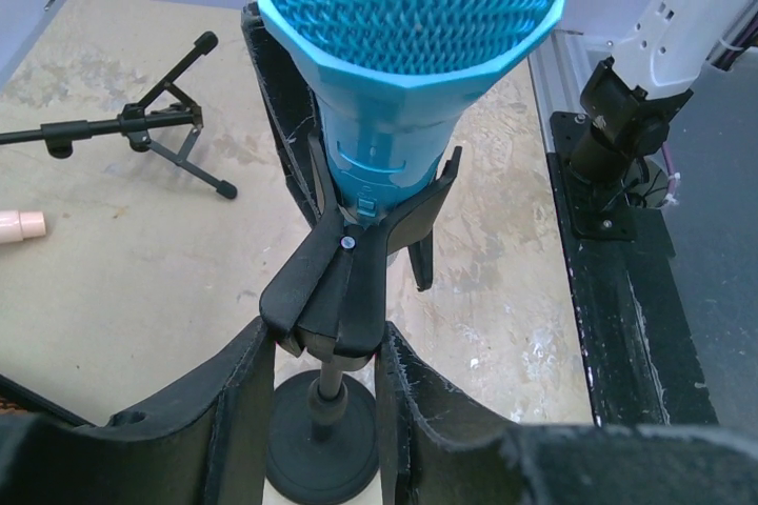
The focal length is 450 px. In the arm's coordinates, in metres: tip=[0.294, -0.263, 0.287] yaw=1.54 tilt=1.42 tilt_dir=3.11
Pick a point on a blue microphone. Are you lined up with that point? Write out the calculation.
Blue microphone: pixel (400, 60)
Going straight down, the gripper lands at: (325, 330)
Error right in the image ≈ 0.015 m
Error up in the image ≈ 0.020 m
Image right, in the arm's axes = (cos(yaw), sin(yaw)) = (cos(1.54), sin(1.54)) = (0.031, 1.000)
Image up, in the arm's axes = (-sin(yaw), cos(yaw)) = (-1.000, 0.031)
Move = error right * image right + error up * image up = 0.015 * (0.031, 1.000) + 0.020 * (-1.000, 0.031) = (-0.020, 0.016) m
Target = tip + move = (0.294, -0.263) + (-0.020, 0.016) = (0.274, -0.247) m
Distance to move = sqrt((-0.020)^2 + 0.016^2) = 0.026 m
Lined up (within 0.02 m)? 0.026 >= 0.02, so no
